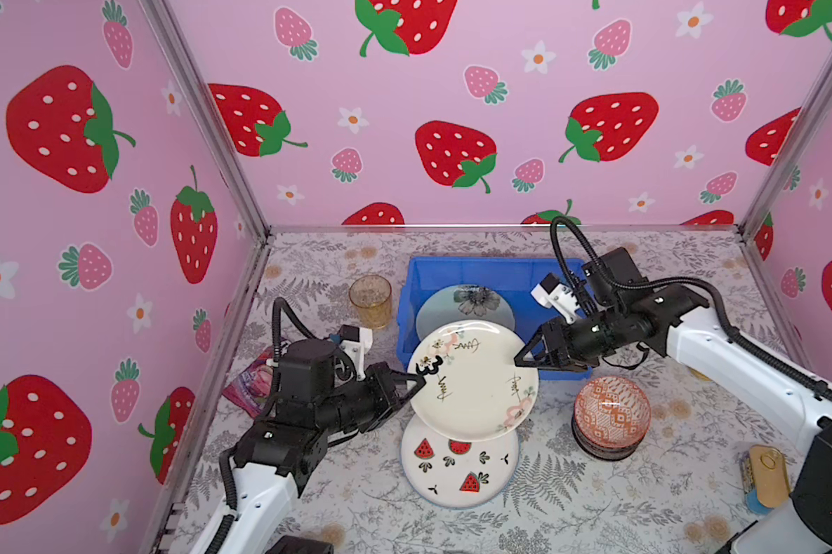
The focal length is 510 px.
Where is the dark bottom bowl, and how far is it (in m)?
(608, 454), 0.809 m
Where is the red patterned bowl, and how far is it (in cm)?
(611, 412), 86.1 cm
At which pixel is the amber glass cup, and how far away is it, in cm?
(373, 302), 97.7 cm
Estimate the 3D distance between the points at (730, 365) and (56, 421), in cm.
83.6
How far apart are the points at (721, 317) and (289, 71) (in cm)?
85.1
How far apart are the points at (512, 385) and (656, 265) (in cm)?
56.1
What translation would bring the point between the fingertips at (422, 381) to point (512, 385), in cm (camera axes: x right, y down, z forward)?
13.8, 0.7, 0.1
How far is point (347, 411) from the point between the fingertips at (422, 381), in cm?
14.6
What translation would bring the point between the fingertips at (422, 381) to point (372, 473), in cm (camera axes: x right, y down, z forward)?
-9.6, 17.7, 9.4
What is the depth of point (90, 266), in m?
0.734
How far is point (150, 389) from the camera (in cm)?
84.1
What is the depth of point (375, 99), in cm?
101.9
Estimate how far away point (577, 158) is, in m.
1.128
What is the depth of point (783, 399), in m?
0.486
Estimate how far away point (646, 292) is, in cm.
67.3
